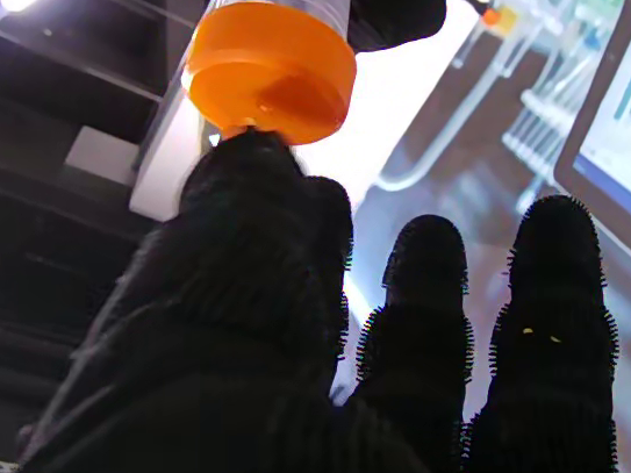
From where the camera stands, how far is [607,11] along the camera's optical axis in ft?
2.630

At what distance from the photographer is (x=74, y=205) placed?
13.336 feet

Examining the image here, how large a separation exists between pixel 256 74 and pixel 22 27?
485.1 centimetres

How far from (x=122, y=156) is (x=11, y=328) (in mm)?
1552

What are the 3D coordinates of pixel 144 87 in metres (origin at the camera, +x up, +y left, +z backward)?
(1.060, 1.191, -4.556)

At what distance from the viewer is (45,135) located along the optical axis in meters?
4.514

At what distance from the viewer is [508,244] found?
0.832 meters

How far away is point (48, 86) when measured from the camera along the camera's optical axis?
447.4cm

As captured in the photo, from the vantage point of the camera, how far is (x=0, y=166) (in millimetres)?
4018

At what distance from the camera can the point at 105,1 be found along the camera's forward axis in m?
4.400

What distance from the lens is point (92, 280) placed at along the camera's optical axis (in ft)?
13.644

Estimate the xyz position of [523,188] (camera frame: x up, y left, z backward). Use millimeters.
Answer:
(65, -283, -836)

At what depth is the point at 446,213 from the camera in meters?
0.956

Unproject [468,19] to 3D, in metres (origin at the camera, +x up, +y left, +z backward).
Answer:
(0.380, -0.269, -1.063)

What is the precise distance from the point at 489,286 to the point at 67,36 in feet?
14.147

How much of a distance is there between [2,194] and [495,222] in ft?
11.859

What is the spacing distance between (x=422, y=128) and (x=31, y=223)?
134.69 inches
